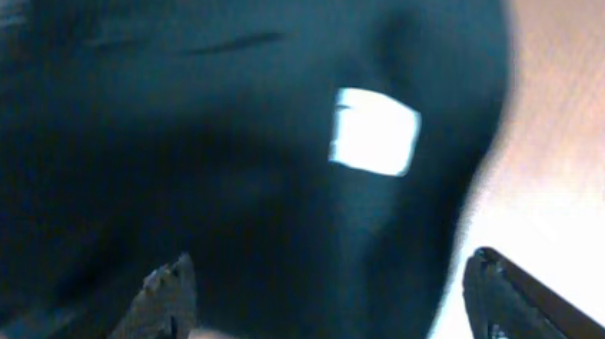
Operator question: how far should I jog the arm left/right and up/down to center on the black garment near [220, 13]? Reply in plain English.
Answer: Slide 2.1 inches to the left and 0.6 inches up.
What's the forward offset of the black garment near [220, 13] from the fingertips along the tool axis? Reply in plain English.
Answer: 6.0 inches more.
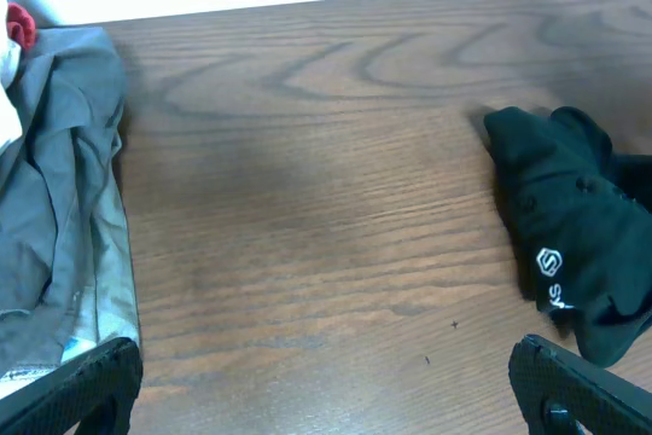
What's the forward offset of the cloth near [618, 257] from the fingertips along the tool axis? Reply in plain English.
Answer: 6.8 inches more.
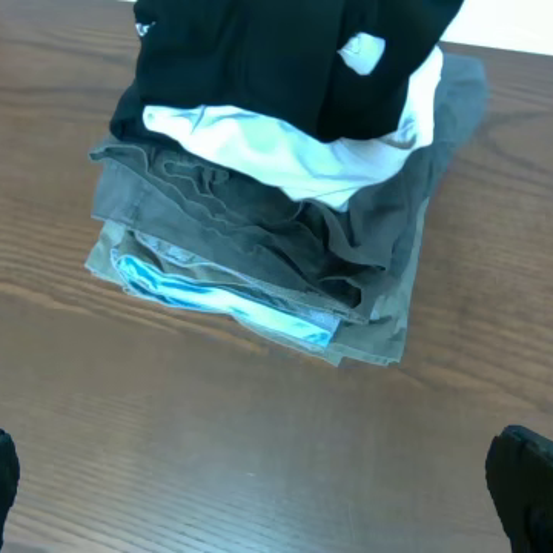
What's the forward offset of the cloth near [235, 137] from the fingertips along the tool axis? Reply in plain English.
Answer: 12.0 inches more.
